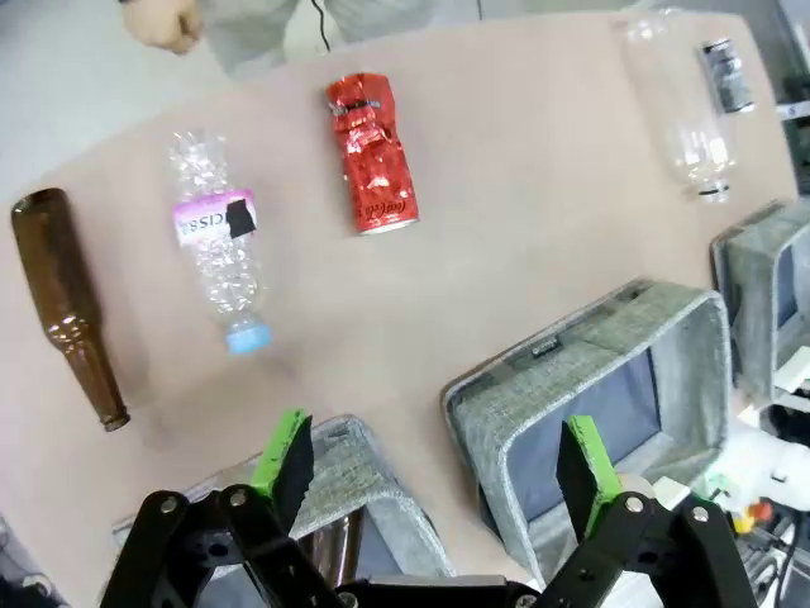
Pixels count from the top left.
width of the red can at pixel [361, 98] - 4.5cm.
